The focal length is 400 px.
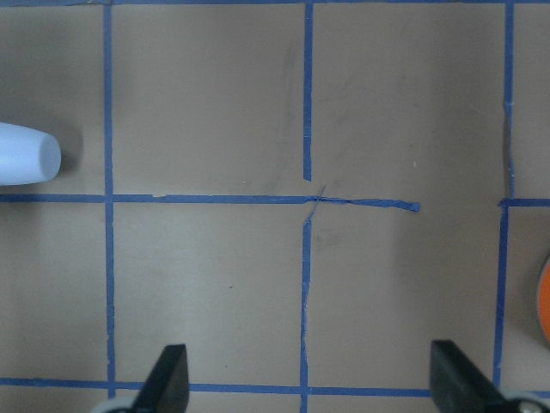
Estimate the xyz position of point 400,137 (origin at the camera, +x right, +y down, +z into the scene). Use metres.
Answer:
(0.150, -0.085, 0.480)

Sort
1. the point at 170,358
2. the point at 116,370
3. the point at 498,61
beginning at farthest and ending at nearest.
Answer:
1. the point at 116,370
2. the point at 498,61
3. the point at 170,358

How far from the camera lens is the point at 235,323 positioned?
499mm

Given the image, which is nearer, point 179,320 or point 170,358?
point 170,358

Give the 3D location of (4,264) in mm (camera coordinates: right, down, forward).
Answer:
(-343, 71, 502)

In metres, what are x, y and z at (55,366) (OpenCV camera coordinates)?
(-0.282, 0.202, 0.508)

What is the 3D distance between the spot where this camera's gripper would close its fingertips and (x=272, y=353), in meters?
0.36

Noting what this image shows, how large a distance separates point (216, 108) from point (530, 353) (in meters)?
0.49

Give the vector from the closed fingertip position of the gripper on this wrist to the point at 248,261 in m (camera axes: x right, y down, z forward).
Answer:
(-0.046, 0.008, 0.333)

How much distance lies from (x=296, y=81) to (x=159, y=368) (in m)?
0.41

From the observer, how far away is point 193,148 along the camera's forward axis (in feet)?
1.60

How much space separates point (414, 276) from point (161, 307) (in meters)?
0.32

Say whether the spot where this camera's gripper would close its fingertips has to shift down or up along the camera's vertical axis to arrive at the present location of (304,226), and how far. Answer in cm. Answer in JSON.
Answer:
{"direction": "up", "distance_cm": 3.5}

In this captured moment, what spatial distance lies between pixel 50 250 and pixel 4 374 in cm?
17.5

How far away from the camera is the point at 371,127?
480 millimetres

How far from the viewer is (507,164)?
1.569ft

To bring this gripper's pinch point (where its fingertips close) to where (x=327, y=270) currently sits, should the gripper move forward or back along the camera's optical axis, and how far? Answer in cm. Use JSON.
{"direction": "forward", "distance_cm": 33.1}

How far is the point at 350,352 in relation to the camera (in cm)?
49.7

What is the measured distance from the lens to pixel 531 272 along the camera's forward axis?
1.592ft

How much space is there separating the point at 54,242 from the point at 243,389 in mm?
301

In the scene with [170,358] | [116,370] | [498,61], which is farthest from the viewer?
[116,370]

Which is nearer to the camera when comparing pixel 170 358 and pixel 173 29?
pixel 170 358

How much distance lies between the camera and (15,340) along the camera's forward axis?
0.51 meters

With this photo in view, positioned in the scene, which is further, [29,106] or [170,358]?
[29,106]

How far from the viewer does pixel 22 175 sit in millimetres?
423

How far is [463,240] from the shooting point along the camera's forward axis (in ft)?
1.59

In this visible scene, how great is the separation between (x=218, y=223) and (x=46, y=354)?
27.9 cm
